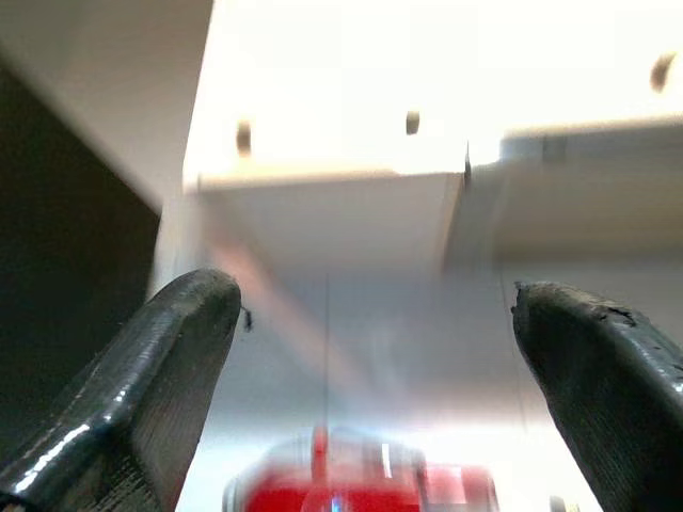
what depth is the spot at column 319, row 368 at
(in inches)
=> approximately 26.3 in
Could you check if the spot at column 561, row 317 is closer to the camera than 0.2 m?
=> yes
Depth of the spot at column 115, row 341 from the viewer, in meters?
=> approximately 0.065 m
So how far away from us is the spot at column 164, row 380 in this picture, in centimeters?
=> approximately 6.4 cm
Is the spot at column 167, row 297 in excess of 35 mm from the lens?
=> yes
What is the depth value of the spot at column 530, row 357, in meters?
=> approximately 0.094 m
